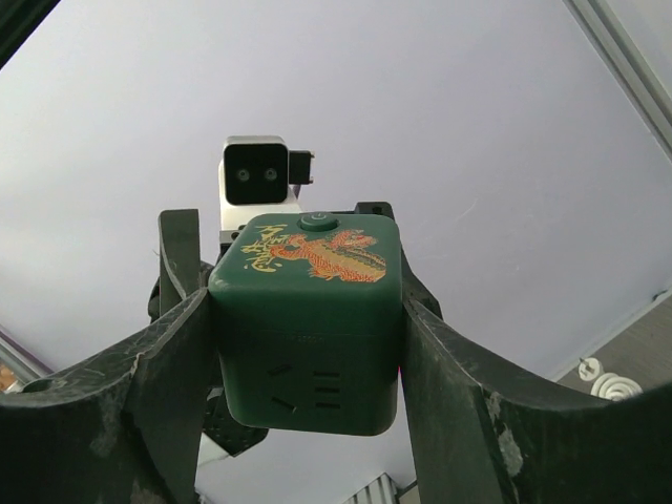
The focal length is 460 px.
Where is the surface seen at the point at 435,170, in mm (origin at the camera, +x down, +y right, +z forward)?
(-127, 155, 719)

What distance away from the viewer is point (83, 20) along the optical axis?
63.2 centimetres

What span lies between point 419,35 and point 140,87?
1.372 feet

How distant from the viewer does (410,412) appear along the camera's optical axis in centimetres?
12.5

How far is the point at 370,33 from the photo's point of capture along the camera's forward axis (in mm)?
660

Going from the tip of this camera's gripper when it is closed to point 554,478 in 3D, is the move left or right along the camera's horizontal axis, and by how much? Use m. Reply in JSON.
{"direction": "right", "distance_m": 0.036}

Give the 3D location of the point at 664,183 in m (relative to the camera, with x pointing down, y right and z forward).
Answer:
(-0.110, 0.527, 0.744)

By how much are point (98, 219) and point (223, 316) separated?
0.68 meters

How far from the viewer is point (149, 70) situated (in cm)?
65.5

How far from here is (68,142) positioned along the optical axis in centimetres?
67.4

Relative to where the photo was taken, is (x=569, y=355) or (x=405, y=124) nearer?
(x=405, y=124)

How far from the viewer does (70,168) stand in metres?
0.68

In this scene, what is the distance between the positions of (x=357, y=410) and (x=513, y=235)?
68.5cm

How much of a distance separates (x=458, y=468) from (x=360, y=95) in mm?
660

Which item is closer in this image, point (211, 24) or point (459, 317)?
point (211, 24)

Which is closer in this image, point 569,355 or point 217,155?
point 217,155

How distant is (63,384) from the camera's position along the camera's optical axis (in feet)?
0.24

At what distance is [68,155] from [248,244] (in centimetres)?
67.6

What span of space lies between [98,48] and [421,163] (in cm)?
50.9

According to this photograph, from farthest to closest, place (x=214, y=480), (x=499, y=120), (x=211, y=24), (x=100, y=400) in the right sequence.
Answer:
(x=214, y=480) → (x=499, y=120) → (x=211, y=24) → (x=100, y=400)

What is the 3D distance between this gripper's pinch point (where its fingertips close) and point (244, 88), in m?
0.60

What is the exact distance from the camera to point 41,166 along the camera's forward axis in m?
0.68

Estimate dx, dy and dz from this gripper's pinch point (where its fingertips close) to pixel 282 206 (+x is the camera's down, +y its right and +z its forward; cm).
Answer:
(-4.9, -2.8, 16.1)

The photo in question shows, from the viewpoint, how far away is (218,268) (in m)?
0.13

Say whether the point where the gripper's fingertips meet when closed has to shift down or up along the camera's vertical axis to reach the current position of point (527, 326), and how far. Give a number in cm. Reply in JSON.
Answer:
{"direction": "down", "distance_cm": 11.1}

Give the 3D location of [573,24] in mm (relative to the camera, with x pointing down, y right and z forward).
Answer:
(-332, 347, 672)

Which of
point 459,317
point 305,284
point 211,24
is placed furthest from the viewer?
point 459,317
